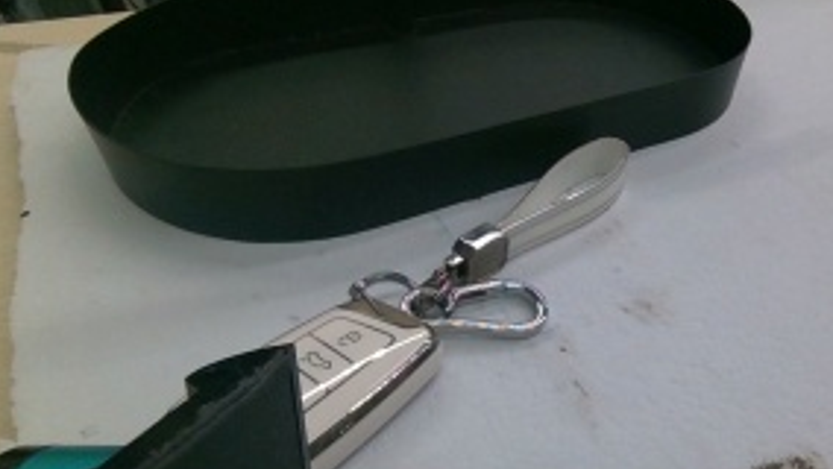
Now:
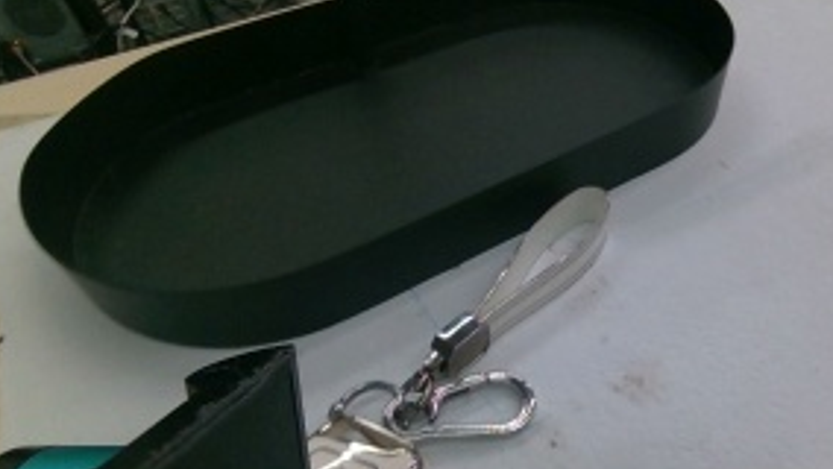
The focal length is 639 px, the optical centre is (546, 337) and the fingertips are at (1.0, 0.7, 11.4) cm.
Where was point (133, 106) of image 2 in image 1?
[177, 33]
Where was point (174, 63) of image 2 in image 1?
[220, 1]
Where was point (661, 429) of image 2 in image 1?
[667, 347]
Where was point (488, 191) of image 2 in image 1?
[516, 123]
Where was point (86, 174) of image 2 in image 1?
[127, 83]
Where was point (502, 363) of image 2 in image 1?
[517, 277]
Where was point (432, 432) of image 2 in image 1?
[447, 323]
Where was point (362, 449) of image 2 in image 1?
[380, 324]
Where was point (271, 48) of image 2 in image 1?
[316, 4]
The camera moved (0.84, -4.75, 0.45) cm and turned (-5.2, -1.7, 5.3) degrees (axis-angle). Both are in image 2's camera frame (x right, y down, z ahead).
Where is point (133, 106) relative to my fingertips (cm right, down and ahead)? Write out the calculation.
Match in image 1: (177, 33)
Lens distortion: small
With the camera's turn undone = (177, 33) rotated by (5.2, 1.7, -5.3) degrees = (156, 1)
Disparity in y = 1 − 106 = -105 px
Pixels from centre = 1 − 337 = -336 px
Depth = (focal length × move down − pixels from centre × move ahead) ÷ disparity = (639 × (-4.75) − (-336) × 0.45) ÷ (-105) = (-3035.25 − (-151.2)) ÷ (-105) = -2884.05 ÷ (-105) = 27.5 cm
Right of the camera ≈ -18.0 cm
Down from the camera ≈ -10.0 cm
From the fingertips = (right, down, depth) − fingertips = (-18.0, -10.0, 27.5) − (1.0, 0.7, 11.4) = (-19.0, -10.7, 16.1) cm
Between the fingers? no
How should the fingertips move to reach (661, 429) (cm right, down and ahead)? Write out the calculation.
Match in image 1: (667, 347)
Lens distortion: small
With the camera's turn undone = (667, 347) rotated by (5.2, 1.7, -5.3) degrees = (685, 277)
Disparity in y = 277 − 429 = -152 px
Pixels from centre = 277 − 337 = -60 px
Depth = (focal length × move down − pixels from centre × move ahead) ÷ disparity = (639 × (-4.75) − (-60) × 0.45) ÷ (-152) = (-3035.25 − (-27)) ÷ (-152) = -3008.25 ÷ (-152) = 19.8 cm
Right of the camera = (x − centre x) × depth ÷ focal length = (661 − 546) × 19.8 ÷ 639 = 3.6 cm
Down from the camera = (y − centre y) × depth ÷ focal length = (429 − 337) × 19.8 ÷ 639 = 2.9 cm
From the fingertips = (right, down, depth) − fingertips = (3.6, 2.9, 19.8) − (1.0, 0.7, 11.4) = (2.6, 2.2, 8.4) cm
Between the fingers? no
